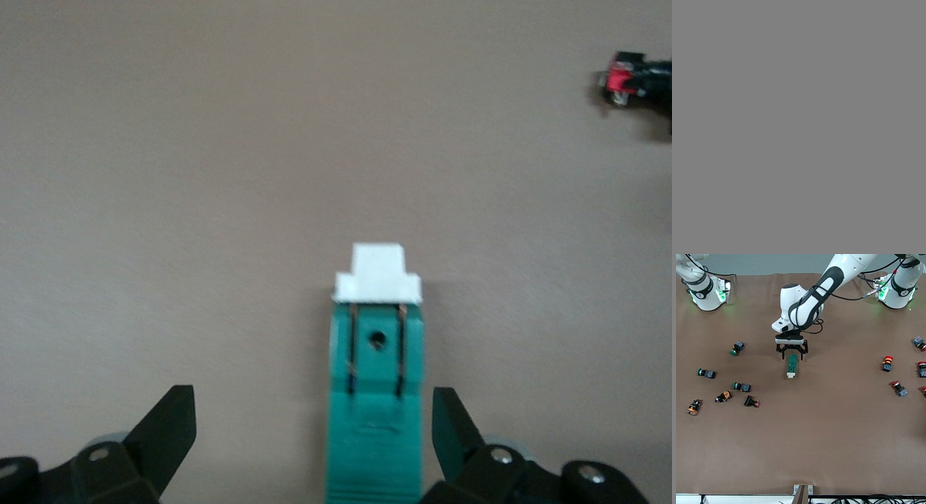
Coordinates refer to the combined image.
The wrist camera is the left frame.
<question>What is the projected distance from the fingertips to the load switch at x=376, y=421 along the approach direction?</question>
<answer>1.8 cm</answer>
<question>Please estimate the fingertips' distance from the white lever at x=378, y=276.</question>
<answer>6.4 cm</answer>
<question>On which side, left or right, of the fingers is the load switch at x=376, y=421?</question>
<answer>Right</answer>
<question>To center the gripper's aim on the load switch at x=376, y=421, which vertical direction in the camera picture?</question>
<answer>Down</answer>
